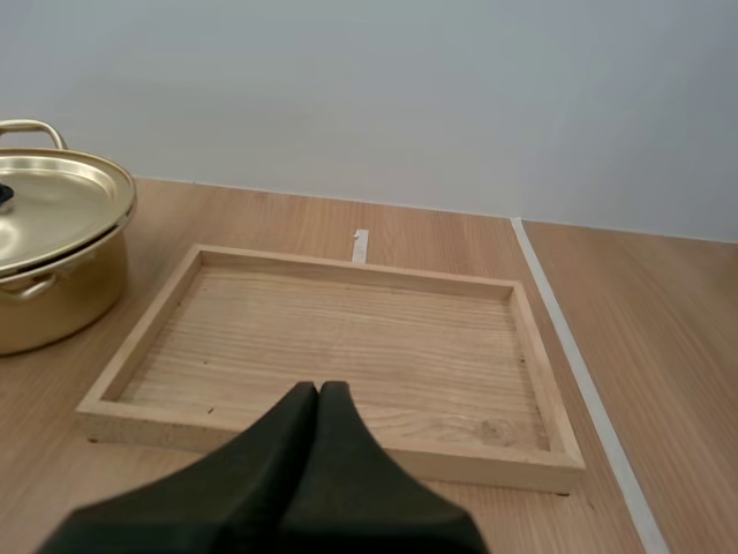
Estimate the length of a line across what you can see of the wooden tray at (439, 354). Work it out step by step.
Physical size ≈ 25.9 cm
Edge pixels: (126, 340), (557, 390)
Size in pixels = sqrt((557 - 126)^2 + (390 - 340)^2) = 434 px
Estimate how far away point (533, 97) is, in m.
0.413
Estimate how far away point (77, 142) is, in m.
0.462
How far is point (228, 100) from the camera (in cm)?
42.9
